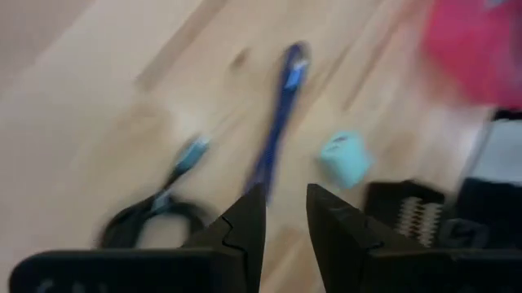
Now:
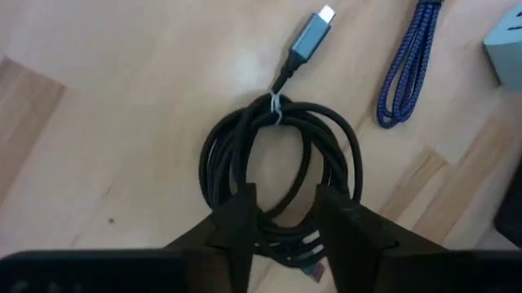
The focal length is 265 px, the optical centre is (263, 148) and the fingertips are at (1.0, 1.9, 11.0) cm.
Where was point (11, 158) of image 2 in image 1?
out of view
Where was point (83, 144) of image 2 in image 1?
out of view
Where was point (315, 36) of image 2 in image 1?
[193, 156]
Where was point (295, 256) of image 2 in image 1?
out of view
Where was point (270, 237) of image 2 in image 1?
out of view
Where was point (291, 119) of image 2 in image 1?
[178, 208]
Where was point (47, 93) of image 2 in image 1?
out of view
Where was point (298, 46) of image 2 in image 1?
[179, 164]
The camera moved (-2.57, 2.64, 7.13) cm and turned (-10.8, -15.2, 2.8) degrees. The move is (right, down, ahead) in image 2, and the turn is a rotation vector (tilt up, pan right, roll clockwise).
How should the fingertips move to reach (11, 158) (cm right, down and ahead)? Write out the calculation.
Same point in image 1: out of view, so can't triangulate
Depth ≈ 12.1 cm
Right of the camera ≈ -11.7 cm
Down from the camera ≈ 0.4 cm
Offset = (right, down, depth) − fingertips = (-11.7, 0.4, 12.1) − (1.0, 1.9, 11.0) = (-12.7, -1.5, 1.1) cm
If I closed now, would that point be between the fingertips? no
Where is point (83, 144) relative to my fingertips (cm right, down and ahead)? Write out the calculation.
Same point in image 1: out of view, so can't triangulate
Depth ≈ 12.9 cm
Right of the camera = (x − centre x) × depth ÷ focal length = (83 − 263) × 12.9 ÷ 265 = -8.8 cm
Down from the camera = (y − centre y) × depth ÷ focal length = (144 − 148) × 12.9 ÷ 265 = -0.2 cm
Offset = (right, down, depth) − fingertips = (-8.8, -0.2, 12.9) − (1.0, 1.9, 11.0) = (-9.8, -2.1, 1.9) cm
If I closed now, would that point be between the fingertips? no
